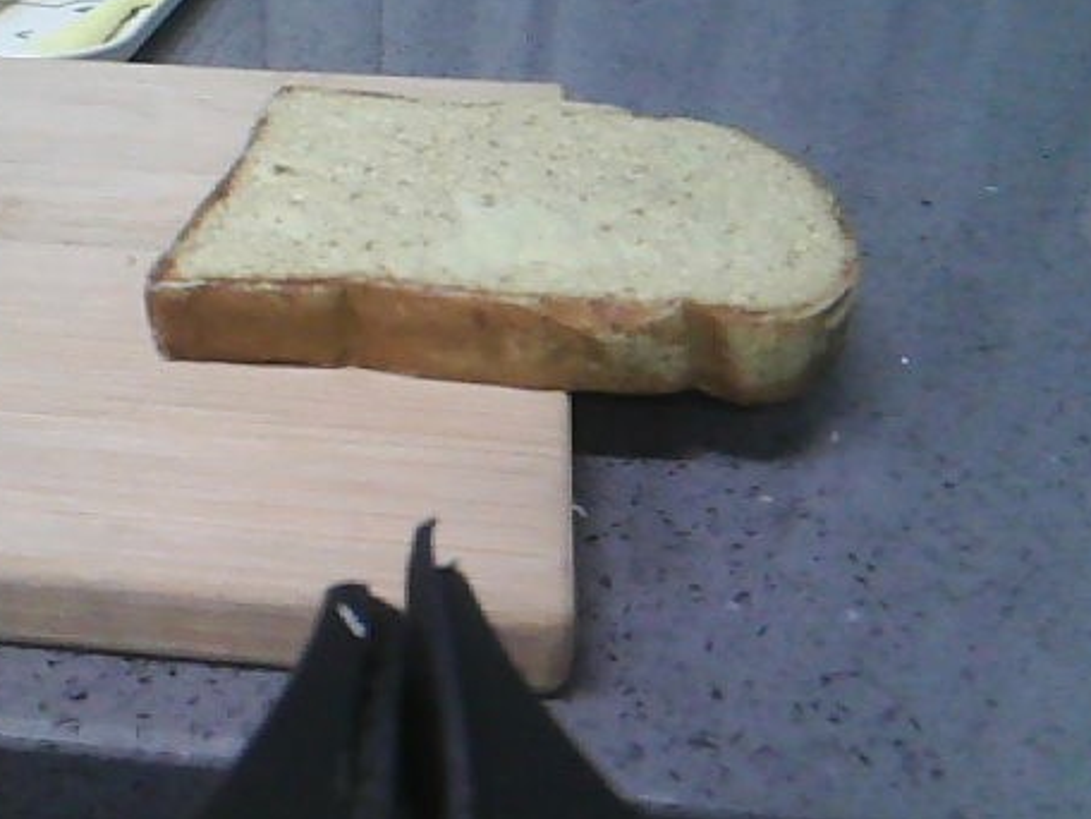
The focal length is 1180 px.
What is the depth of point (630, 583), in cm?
21.0
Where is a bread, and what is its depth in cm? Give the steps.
Position in the image: (541, 243)
Endpoints: (193, 215), (856, 269)
Size in pixels = sqrt((856 - 193)**2 + (269 - 215)**2) = 665 px
True size ~ 14.0 cm
Depth = focal length * true size / size in pixels = 1180 * 14.0 / 665 = 24.8 cm
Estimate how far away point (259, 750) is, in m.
0.082
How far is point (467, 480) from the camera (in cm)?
20.9
